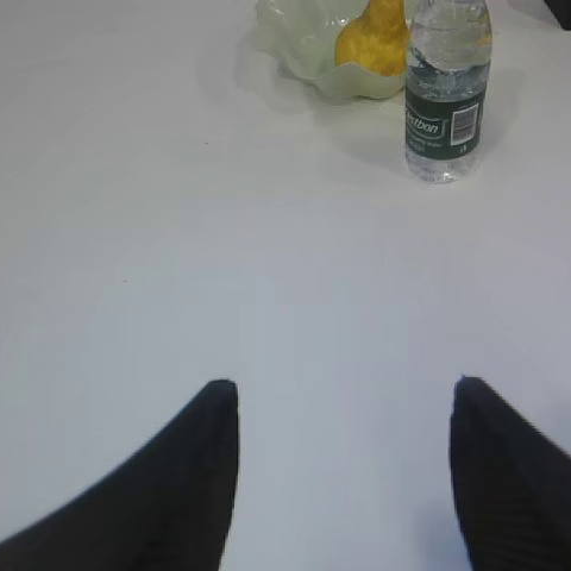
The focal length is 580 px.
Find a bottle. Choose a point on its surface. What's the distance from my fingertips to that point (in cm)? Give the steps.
Where the fingertips would meet: pixel (343, 420), depth ≈ 12.0 cm
Bottle: pixel (446, 91), depth ≈ 40.4 cm
Forward = object depth - fingertip depth = 40.4 - 12.0 = 28.4 cm
Right of the fingertips ≈ 7.6 cm
Down from the fingertips ≈ -15.3 cm
Total distance = √(forward² + right² + down²) = √(28.4² + 7.6² + (-15.3)²) = 33.1 cm
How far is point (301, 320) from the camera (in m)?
0.41
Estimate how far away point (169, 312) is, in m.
0.42
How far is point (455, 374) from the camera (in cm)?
37.1
